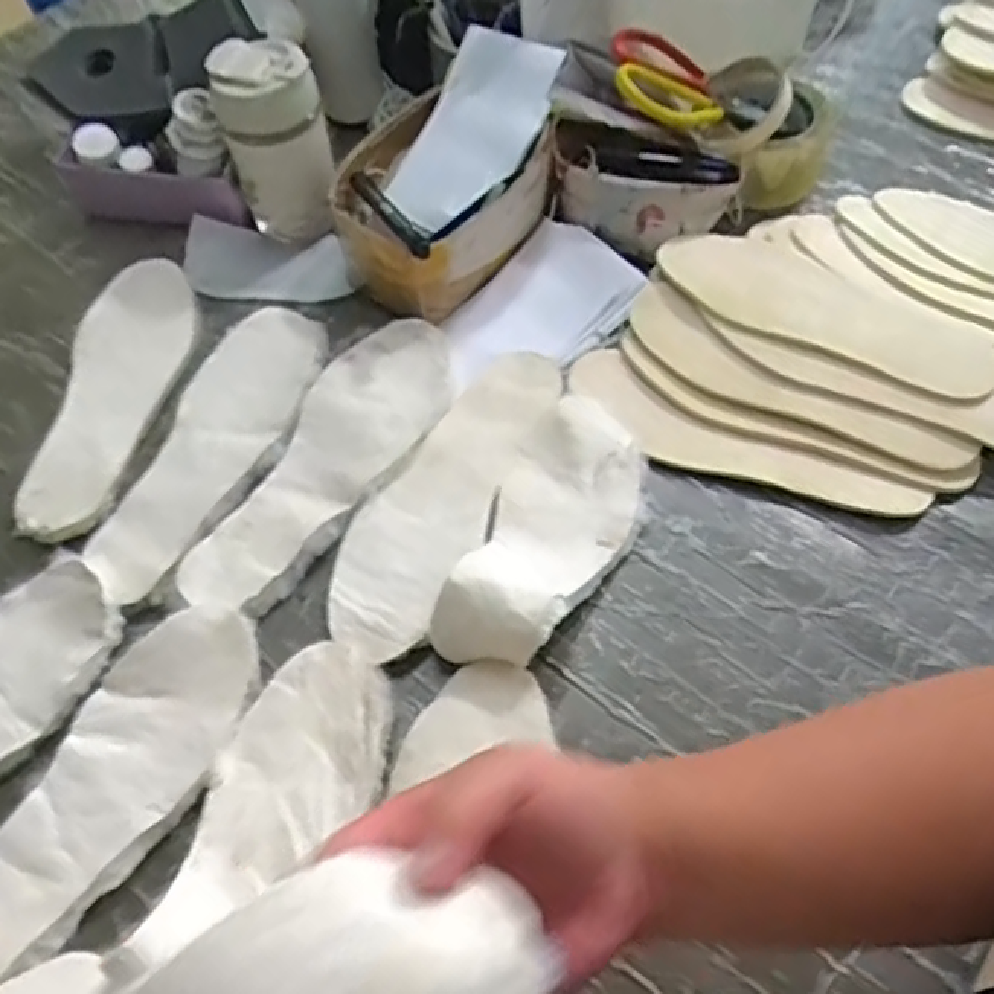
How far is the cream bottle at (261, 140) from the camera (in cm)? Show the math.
Edge pixels: (251, 40), (302, 243)
Physical size ≈ 17.6 cm
Size in the image = √((302 - 251)² + (243 - 40)²) = 209 px
Focal length ≈ 910 px
Depth = focal length · physical size / size in the image = 910 · 17.6 / 209 = 76.6 cm
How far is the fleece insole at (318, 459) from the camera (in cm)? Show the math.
Edge pixels: (437, 328), (198, 603)
Physical size ≈ 26.9 cm
Size in the image = √((437 - 198)² + (603 - 328)²) = 364 px
Depth = focal length · physical size / size in the image = 910 · 26.9 / 364 = 67.2 cm
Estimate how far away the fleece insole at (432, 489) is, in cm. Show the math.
Edge pixels: (526, 352), (352, 641)
Physical size ≈ 24.3 cm
Size in the image = √((526 - 352)² + (641 - 352)²) = 337 px
Depth = focal length · physical size / size in the image = 910 · 24.3 / 337 = 65.6 cm
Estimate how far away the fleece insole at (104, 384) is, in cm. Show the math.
Edge pixels: (175, 262), (30, 537)
Physical size ≈ 24.8 cm
Size in the image = √((175 - 30)² + (537 - 262)²) = 311 px
Depth = focal length · physical size / size in the image = 910 · 24.8 / 311 = 72.6 cm
